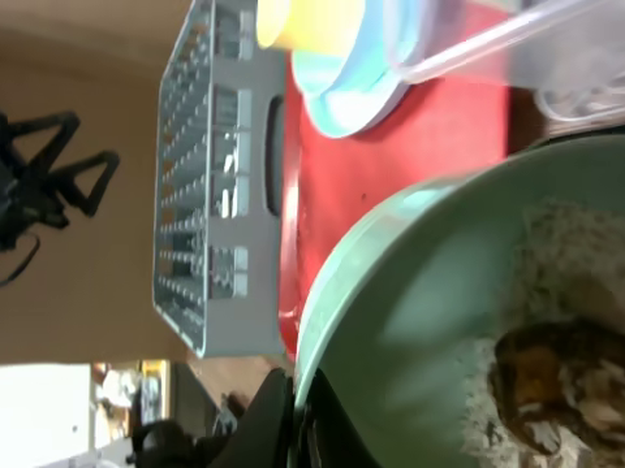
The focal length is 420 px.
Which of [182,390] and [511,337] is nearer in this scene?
[511,337]

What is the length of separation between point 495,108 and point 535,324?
0.159 metres

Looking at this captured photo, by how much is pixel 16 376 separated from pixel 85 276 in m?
1.720

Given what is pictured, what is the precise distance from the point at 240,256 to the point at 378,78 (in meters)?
0.254

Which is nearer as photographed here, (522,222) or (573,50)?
(522,222)

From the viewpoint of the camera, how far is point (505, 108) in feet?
0.758

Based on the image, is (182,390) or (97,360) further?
(182,390)

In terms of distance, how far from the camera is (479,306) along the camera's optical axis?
0.419 feet

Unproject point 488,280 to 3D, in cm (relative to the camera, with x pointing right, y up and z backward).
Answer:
(5.1, -1.3, -12.5)

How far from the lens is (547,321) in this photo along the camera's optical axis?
128 mm

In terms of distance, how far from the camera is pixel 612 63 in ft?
0.547

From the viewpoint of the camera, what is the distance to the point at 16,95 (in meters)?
0.902

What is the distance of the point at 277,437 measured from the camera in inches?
2.52

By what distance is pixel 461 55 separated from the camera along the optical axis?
14.2 centimetres

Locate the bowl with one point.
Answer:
(430, 324)

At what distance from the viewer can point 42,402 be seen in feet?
7.176

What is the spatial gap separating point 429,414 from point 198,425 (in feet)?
6.768

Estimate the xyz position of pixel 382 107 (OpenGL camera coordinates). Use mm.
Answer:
(51, 94, -315)
